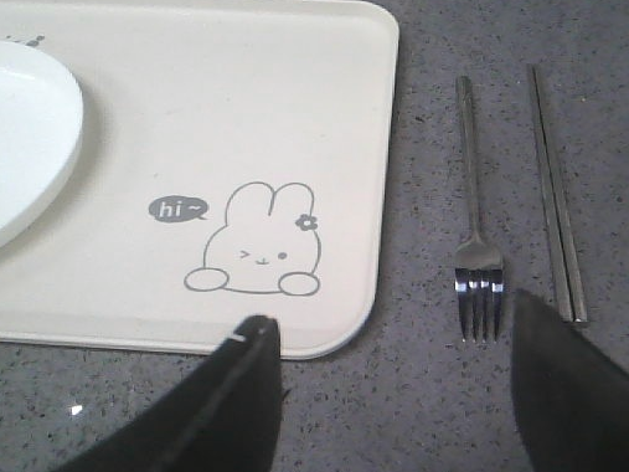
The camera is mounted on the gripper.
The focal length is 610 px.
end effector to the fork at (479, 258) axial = 0.18 metres.
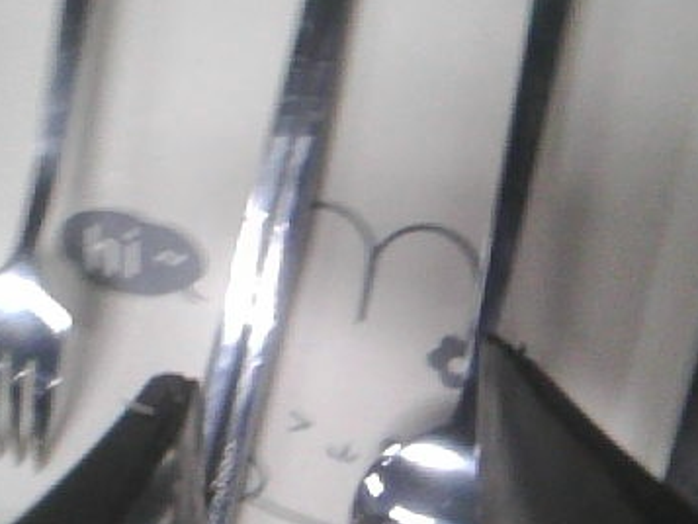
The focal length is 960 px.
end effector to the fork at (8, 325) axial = 0.08 metres.
